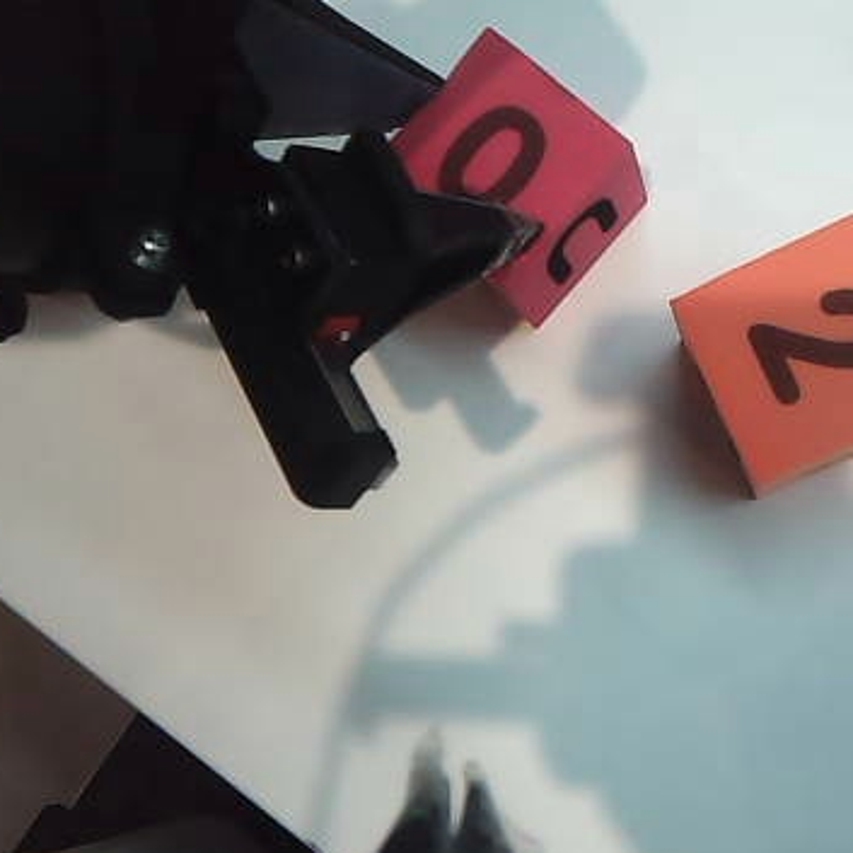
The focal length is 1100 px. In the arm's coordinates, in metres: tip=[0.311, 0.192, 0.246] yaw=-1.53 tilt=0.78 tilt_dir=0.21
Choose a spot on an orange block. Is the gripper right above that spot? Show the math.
Orange block: pixel (810, 349)
Where the gripper would land: (659, 681)
Offset right in the picture: about 0.040 m
Offset up in the picture: about 0.079 m
Picture right, in the arm's axes = (cos(yaw), sin(yaw)) = (cos(-1.53), sin(-1.53)) = (0.041, -0.999)
Picture up, in the arm's axes = (-sin(yaw), cos(yaw)) = (0.999, 0.041)
Move = offset right * picture right + offset up * picture up = 0.040 * (0.041, -0.999) + 0.079 * (0.999, 0.041) = (0.081, -0.037) m
New position = tip + move = (0.311, 0.192) + (0.081, -0.037) = (0.392, 0.155) m
Distance to move = sqrt(0.081^2 + (-0.037)^2) = 0.089 m
Lined up (within 0.02 m)? 0.089 >= 0.02, so no
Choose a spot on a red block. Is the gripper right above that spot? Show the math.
Red block: pixel (503, 136)
Where the gripper would land: (659, 681)
Offset right in the picture: about -0.036 m
Offset up in the picture: about 0.138 m
Picture right, in the arm's axes = (cos(yaw), sin(yaw)) = (cos(-1.53), sin(-1.53)) = (0.041, -0.999)
Picture up, in the arm's axes = (-sin(yaw), cos(yaw)) = (0.999, 0.041)
Move = offset right * picture right + offset up * picture up = -0.036 * (0.041, -0.999) + 0.138 * (0.999, 0.041) = (0.136, 0.042) m
New position = tip + move = (0.311, 0.192) + (0.136, 0.042) = (0.447, 0.234) m
Distance to move = sqrt(0.136^2 + 0.042^2) = 0.142 m
Lined up (within 0.02 m)? 0.142 >= 0.02, so no
